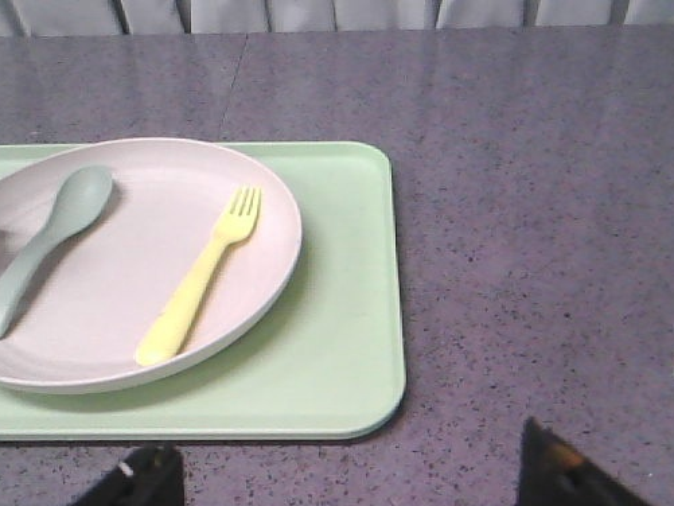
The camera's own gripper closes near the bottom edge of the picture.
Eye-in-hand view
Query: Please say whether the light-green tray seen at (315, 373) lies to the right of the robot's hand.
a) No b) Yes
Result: a
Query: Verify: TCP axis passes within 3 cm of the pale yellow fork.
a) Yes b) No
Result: b
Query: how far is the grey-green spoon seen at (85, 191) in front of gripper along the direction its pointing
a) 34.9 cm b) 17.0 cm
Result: a
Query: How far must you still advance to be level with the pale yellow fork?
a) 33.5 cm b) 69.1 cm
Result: a
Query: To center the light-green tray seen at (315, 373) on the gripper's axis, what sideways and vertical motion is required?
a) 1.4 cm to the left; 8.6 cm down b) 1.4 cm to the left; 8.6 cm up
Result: a
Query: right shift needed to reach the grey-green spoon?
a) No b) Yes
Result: a
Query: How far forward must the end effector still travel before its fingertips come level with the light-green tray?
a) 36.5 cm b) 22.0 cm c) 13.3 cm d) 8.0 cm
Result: b
